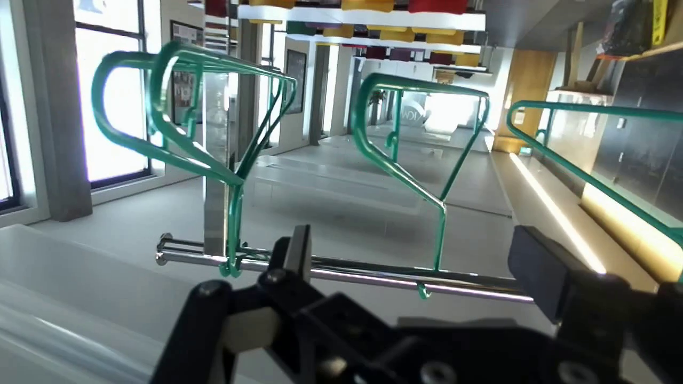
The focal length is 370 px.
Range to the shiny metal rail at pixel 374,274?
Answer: It's 1.4 feet away.
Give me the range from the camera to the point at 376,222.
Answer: 14.0 feet.
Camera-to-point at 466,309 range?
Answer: The point at 466,309 sits about 8.7 feet away.
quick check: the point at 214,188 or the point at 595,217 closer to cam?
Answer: The point at 214,188 sits closer.
